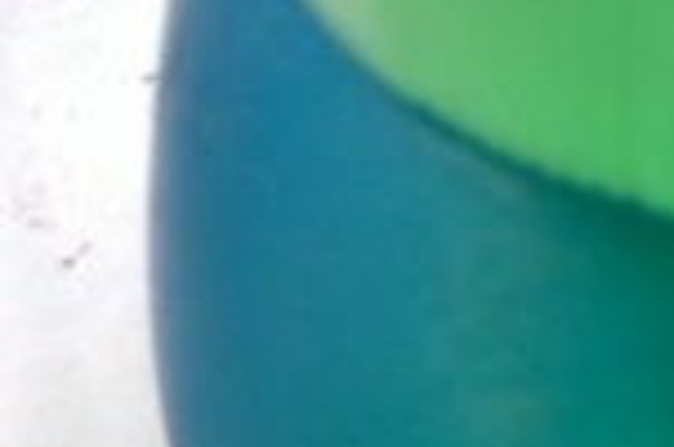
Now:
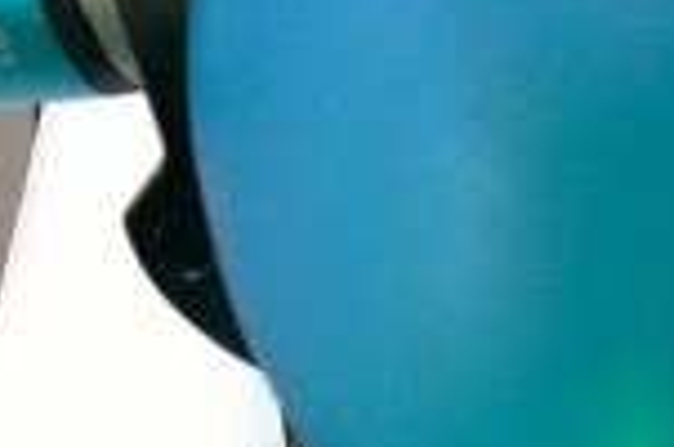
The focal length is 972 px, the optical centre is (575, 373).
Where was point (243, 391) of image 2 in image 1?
out of view
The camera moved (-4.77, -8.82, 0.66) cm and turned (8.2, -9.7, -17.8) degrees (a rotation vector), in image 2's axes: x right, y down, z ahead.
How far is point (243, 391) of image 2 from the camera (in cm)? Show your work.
Match in image 1: out of view, so can't triangulate
Estimated depth ≈ 27.6 cm
